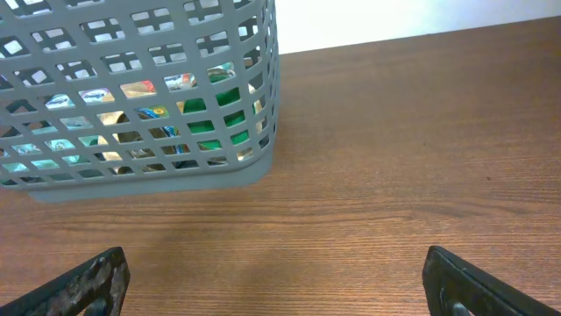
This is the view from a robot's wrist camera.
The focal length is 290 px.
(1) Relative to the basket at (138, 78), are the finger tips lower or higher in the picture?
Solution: lower
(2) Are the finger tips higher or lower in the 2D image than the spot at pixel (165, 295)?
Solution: higher
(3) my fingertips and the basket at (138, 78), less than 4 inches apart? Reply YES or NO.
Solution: NO
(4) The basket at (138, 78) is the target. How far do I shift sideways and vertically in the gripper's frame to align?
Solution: 4.2 inches left / 1.4 inches up
